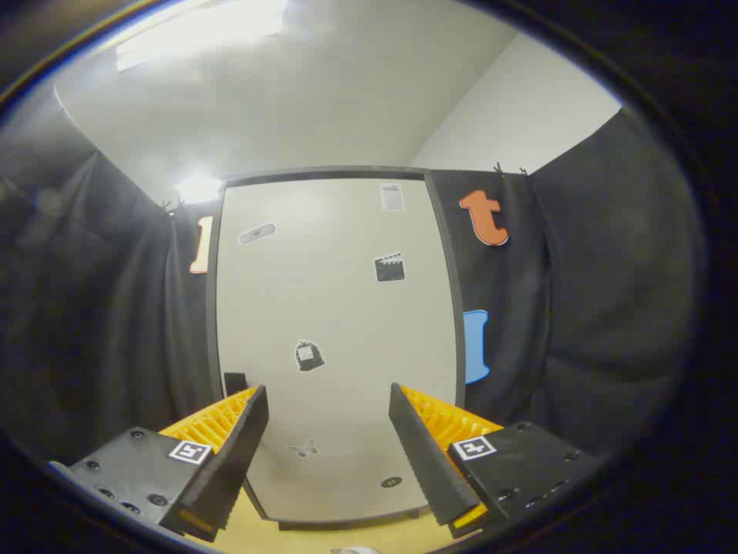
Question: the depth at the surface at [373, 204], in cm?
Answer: Approximately 39.5 cm.

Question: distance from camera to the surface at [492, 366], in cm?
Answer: Close to 82.1 cm.

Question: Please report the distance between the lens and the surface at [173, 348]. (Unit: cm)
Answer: That's 74.1 cm.

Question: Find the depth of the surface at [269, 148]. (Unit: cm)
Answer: Its depth is about 173.7 cm.

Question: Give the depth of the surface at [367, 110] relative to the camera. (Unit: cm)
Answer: The surface at [367, 110] sits about 148.7 cm away.

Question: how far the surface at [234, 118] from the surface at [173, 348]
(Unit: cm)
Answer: approx 177.7 cm

